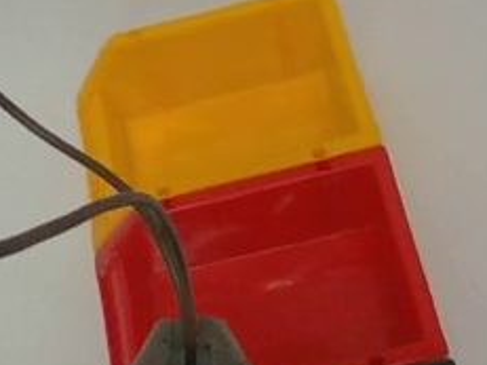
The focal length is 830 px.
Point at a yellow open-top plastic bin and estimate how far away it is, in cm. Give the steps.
Position in the image: (245, 89)
Edge pixels: (83, 132), (352, 62)
Apparent size = √((352 - 83)² + (132 - 62)²) = 278 px
Physical size ≈ 17.7 cm
Depth = focal length · physical size / apparent size = 830 · 17.7 / 278 = 52.8 cm
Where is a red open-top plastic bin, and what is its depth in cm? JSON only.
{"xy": [302, 254], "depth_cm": 50.4}
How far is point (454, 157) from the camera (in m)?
0.517
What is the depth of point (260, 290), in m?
0.500
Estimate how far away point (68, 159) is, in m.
0.568
